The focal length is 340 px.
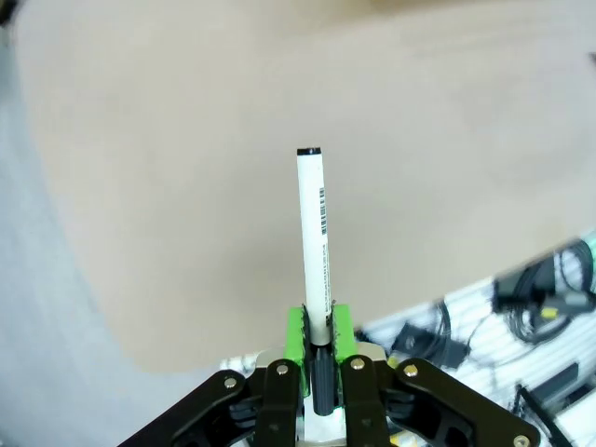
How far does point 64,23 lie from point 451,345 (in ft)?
2.579

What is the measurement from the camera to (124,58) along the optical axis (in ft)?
1.058

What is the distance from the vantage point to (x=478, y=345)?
543 millimetres

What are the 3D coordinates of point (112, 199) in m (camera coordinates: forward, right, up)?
(0.365, -0.222, 0.032)

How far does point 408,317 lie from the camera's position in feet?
1.760

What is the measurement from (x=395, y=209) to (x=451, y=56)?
0.183m

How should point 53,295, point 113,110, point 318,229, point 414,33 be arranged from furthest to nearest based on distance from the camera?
point 53,295
point 113,110
point 414,33
point 318,229

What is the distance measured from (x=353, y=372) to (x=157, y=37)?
379 mm

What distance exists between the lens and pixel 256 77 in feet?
1.066

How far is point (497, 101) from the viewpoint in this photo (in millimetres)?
315

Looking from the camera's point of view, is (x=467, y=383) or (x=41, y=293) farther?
(x=41, y=293)

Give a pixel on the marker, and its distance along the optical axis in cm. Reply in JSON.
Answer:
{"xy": [314, 242], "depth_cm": 12.8}

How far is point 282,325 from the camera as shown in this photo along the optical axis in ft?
1.293

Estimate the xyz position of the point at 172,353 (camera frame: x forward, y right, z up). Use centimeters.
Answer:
(41.4, -16.7, -17.2)

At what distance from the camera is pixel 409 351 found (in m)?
0.530

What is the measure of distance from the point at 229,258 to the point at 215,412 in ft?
0.944

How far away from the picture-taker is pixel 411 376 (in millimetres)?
97

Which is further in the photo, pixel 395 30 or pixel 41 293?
pixel 41 293
